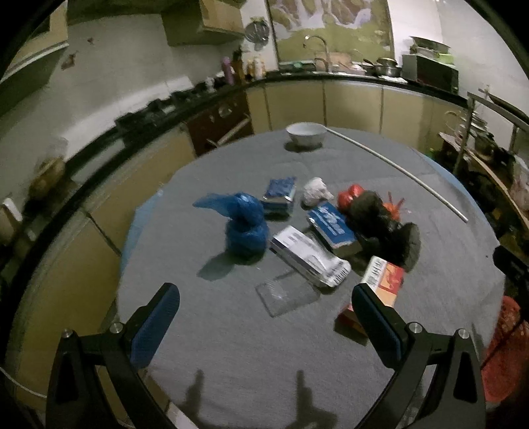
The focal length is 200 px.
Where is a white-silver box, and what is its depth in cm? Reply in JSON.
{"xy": [307, 256], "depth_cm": 28.6}
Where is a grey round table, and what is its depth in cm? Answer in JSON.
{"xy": [231, 346], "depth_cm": 22.3}
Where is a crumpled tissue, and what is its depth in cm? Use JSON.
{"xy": [314, 194], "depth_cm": 35.9}
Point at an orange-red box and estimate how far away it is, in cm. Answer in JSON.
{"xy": [380, 283], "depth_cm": 20.5}
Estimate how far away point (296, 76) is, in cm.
113.3
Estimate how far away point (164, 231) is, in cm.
39.7
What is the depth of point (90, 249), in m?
0.333
